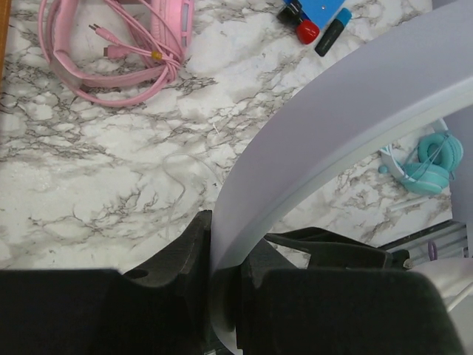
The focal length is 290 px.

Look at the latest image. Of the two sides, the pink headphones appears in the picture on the left.
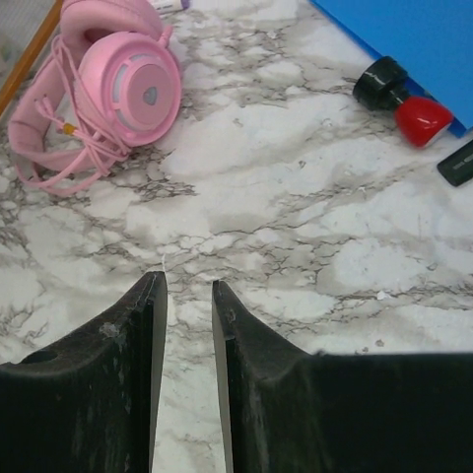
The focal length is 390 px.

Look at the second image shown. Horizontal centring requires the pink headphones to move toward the right.
